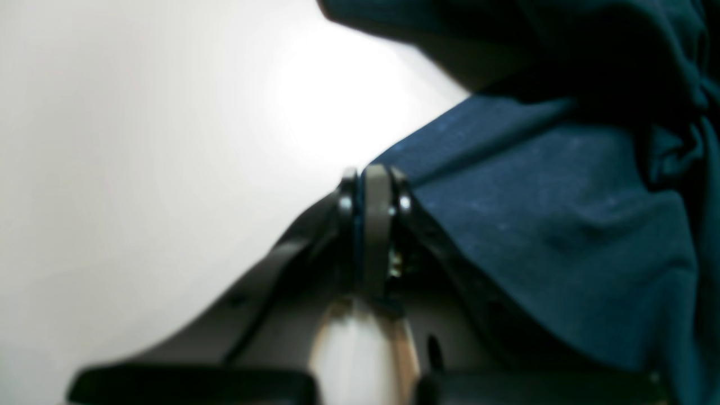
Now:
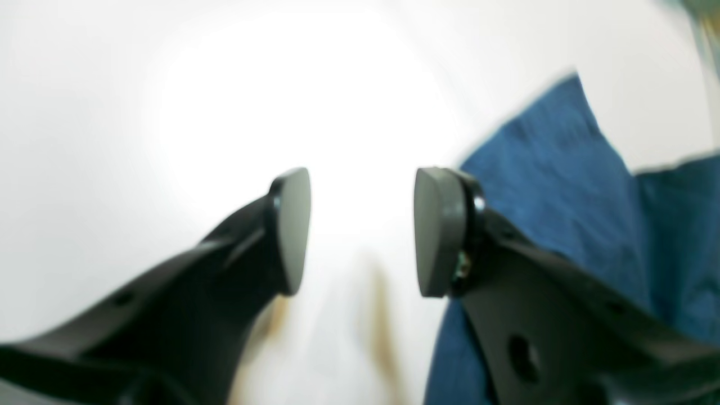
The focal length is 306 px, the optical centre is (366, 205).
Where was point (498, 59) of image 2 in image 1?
out of view
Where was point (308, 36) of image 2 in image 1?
out of view
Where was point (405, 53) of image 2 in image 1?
out of view
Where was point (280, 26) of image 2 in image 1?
out of view
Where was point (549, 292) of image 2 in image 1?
on the gripper
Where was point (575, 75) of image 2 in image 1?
out of view
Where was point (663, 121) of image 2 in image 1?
out of view
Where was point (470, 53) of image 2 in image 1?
out of view
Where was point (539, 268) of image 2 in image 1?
on the gripper
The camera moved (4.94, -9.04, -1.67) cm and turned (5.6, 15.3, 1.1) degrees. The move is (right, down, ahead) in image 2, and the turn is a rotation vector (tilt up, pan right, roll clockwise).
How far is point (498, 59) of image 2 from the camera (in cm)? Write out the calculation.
In image 1: out of view, so can't triangulate
Depth: about 24.0 cm
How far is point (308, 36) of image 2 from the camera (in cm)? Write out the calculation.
In image 1: out of view, so can't triangulate
Depth: about 18.3 cm
